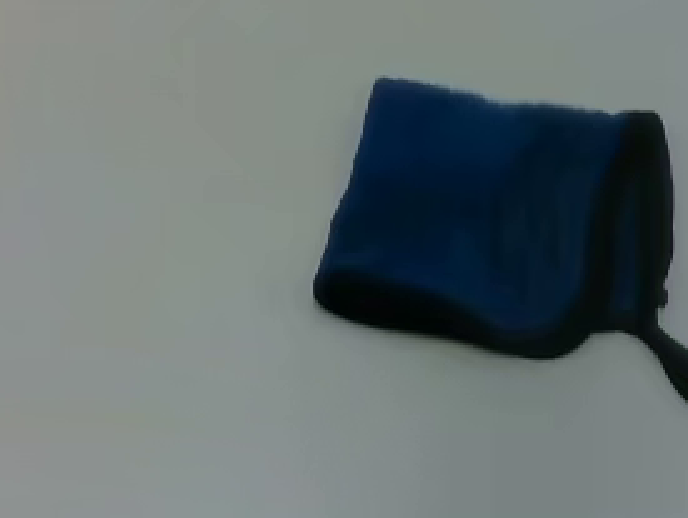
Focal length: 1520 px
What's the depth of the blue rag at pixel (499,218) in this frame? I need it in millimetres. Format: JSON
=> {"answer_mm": 581}
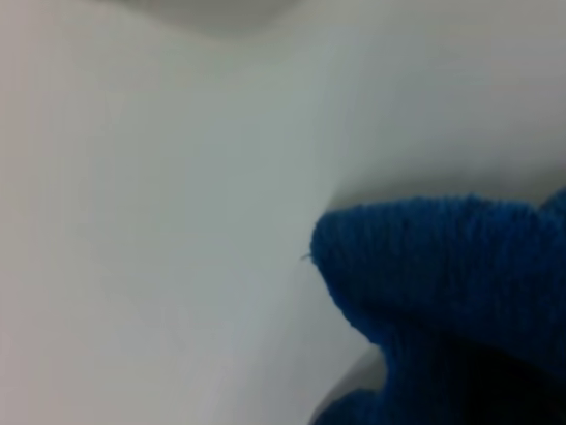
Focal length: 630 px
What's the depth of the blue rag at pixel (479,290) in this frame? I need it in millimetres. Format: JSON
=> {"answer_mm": 115}
